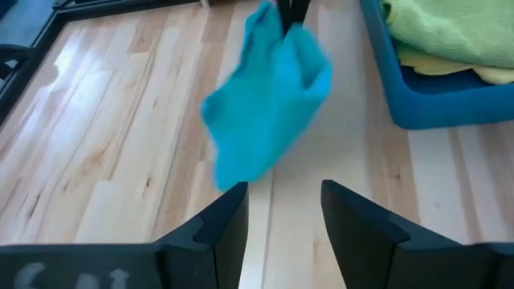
Seen through the back of a slide of this image, which side holds the blue bin at (446, 100), right or left?
a) left
b) right
=> a)
Which side of the frame should the arm head for if it wants to avoid the blue bin at (446, 100): right or left?
a) left
b) right
=> a)
Which half of the photo should I crop off to remove the part of the green towel at (459, 30), left or right?
a) left
b) right
=> b)
In normalised coordinates running from -1 at the left edge to +1 at the right edge, is the green towel at (459, 30)'s horizontal coordinate positive or negative?
a) positive
b) negative
=> a)
